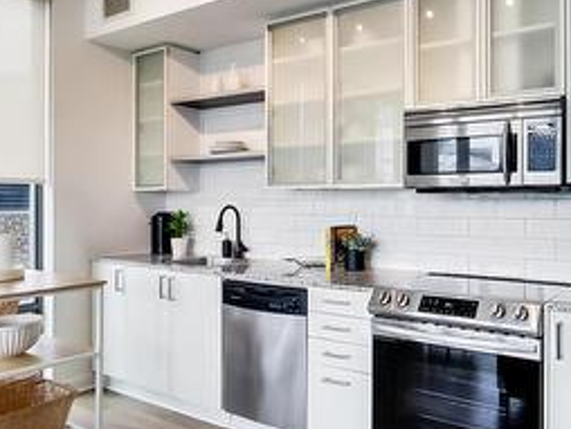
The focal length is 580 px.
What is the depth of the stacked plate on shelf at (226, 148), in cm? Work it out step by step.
Endpoints: (209, 148), (248, 146)
True size ≈ 26.6 cm
Apparent size = √((248 - 209)² + (148 - 146)²) = 39 px
Distance from the camera = focal length × true size / apparent size = 580 × 26.6 / 39 = 395.6 cm
